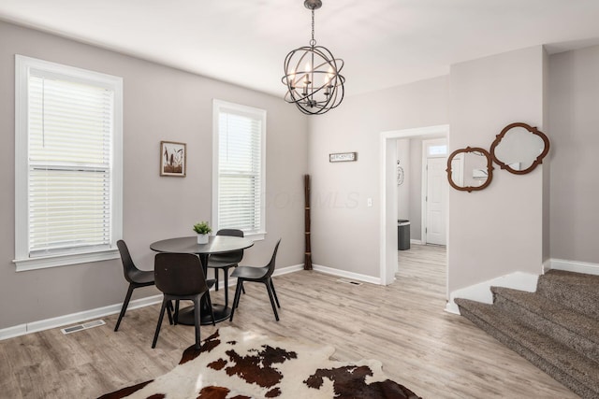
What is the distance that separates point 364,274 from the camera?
198 inches

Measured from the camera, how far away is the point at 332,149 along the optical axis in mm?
5395

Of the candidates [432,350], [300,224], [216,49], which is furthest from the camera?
[300,224]

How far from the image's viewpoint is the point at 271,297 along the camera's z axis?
11.3ft

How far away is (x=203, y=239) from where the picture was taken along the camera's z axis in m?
3.54

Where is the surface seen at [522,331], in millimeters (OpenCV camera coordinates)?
(1909, 1129, 2891)

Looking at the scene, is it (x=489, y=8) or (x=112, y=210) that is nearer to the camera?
(x=489, y=8)

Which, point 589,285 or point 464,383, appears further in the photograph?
point 589,285

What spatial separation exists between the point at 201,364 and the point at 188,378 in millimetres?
195

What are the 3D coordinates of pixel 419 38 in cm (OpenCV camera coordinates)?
(114, -152, 320)

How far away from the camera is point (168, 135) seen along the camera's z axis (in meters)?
4.00

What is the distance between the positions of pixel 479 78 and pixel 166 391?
13.3ft

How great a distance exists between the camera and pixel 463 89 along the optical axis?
374 cm

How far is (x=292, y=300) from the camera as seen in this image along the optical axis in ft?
13.5

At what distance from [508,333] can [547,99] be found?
2342 millimetres

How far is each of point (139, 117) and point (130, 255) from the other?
5.00 ft

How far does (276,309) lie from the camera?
3.66 m

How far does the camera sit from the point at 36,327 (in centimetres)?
313

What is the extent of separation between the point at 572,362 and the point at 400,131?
3.08 metres

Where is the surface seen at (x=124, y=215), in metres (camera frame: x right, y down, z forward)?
(-1.88, 0.17, 3.64)

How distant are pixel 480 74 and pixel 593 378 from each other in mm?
2891

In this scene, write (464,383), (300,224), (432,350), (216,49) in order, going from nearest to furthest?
(464,383), (432,350), (216,49), (300,224)

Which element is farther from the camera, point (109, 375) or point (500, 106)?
point (500, 106)
